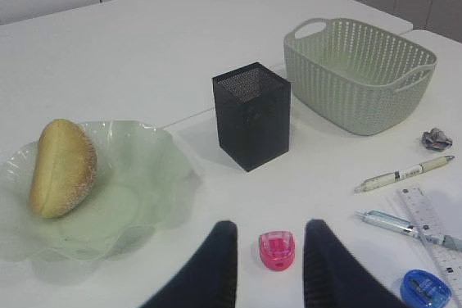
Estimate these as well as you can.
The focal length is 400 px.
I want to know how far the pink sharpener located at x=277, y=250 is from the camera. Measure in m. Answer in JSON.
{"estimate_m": 0.409}
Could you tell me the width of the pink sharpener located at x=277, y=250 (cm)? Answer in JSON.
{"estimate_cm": 3.6}
